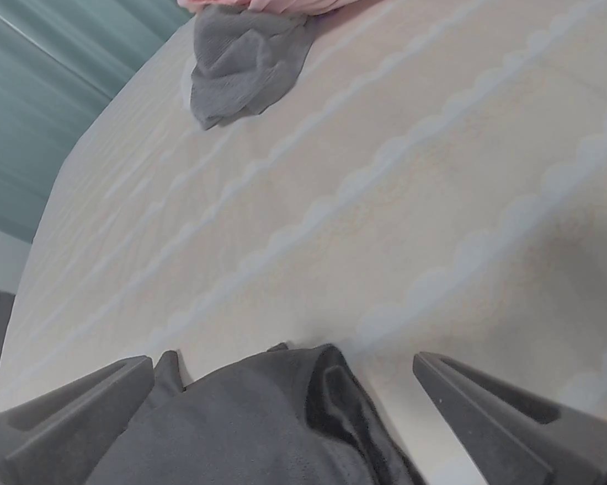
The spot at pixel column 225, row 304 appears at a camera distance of 19.2 cm.
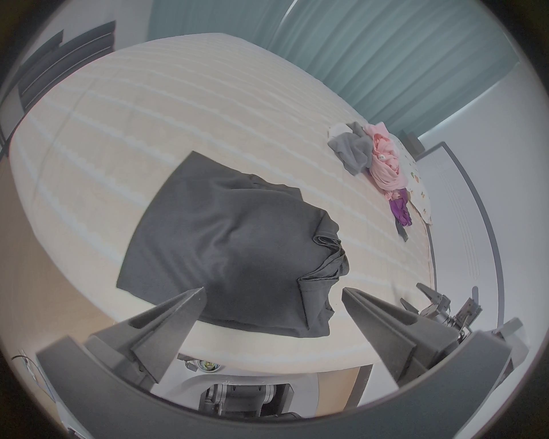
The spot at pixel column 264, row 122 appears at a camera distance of 31.2 cm.
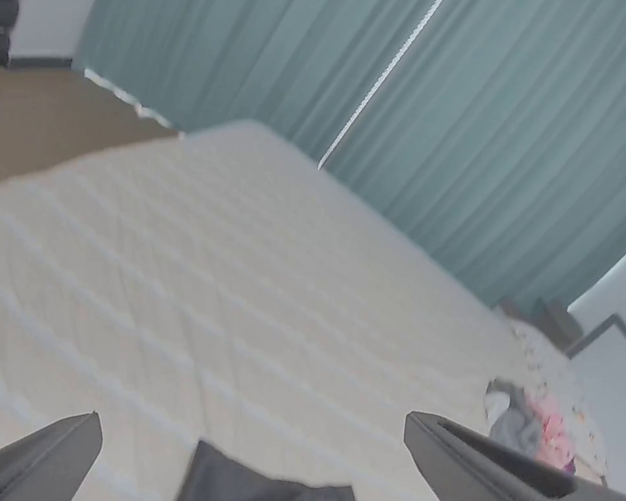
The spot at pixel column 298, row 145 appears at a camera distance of 169.7 cm.
